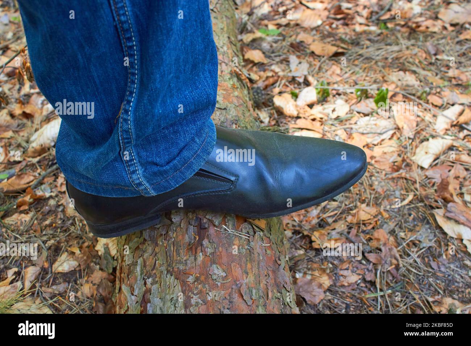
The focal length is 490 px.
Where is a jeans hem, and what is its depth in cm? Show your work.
Position in the image: (157, 178)
Opposite edges: (76, 188), (210, 153)
Size in pixels = sqrt((210 - 76)^2 + (188 - 153)^2) = 138 px
Real size ≈ 13.1 cm
Distance = focal length * real size / size in pixels = 490 * 13.1 / 138 = 46.5 cm
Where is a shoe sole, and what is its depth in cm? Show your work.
Position in the image: (156, 217)
Opposite edges: (92, 232), (367, 168)
Size in pixels = sqrt((367 - 92)^2 + (232 - 168)^2) = 282 px
Real size ≈ 30.3 cm
Distance = focal length * real size / size in pixels = 490 * 30.3 / 282 = 52.6 cm
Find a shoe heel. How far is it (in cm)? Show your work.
Position in the image: (124, 227)
Opposite edges: (92, 232), (160, 218)
Size in pixels = sqrt((160 - 92)^2 + (232 - 218)^2) = 69 px
Real size ≈ 7.5 cm
Distance = focal length * real size / size in pixels = 490 * 7.5 / 69 = 53.3 cm
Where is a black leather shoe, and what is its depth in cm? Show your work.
Position in the image: (238, 181)
Opposite edges: (81, 214), (363, 155)
Size in pixels = sqrt((363 - 81)^2 + (214 - 155)^2) = 288 px
Real size ≈ 30.4 cm
Distance = focal length * real size / size in pixels = 490 * 30.4 / 288 = 51.7 cm
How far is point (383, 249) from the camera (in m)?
0.613
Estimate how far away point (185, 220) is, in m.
0.531
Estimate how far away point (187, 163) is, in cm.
46.2
